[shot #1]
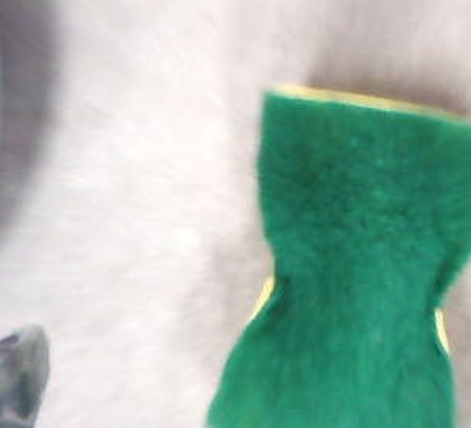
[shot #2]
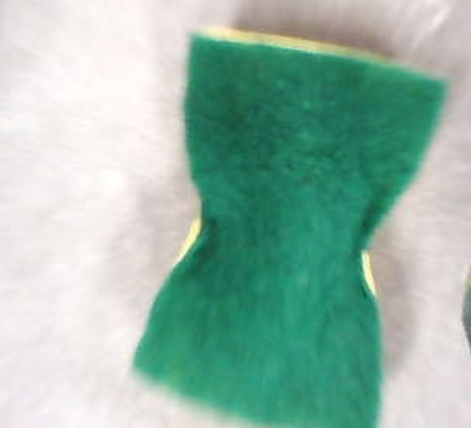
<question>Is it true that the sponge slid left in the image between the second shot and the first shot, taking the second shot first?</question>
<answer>no</answer>
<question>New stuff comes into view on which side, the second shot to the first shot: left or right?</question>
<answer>left</answer>
